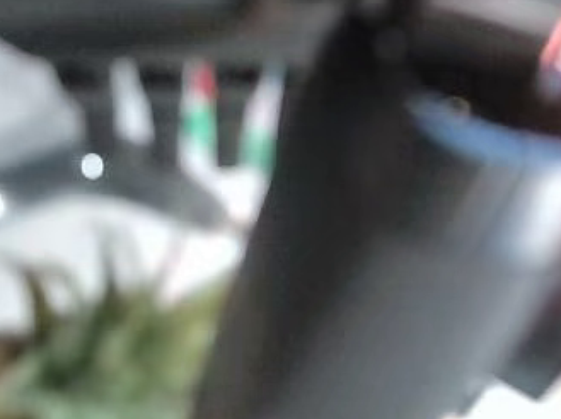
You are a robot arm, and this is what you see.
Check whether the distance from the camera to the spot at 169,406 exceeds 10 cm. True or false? True
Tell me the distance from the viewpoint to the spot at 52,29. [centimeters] 5.8 cm
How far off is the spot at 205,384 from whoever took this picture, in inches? 3.0 in
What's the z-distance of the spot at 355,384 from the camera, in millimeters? 60 mm
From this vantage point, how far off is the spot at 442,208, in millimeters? 46 mm
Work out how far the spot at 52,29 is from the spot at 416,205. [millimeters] 45 mm
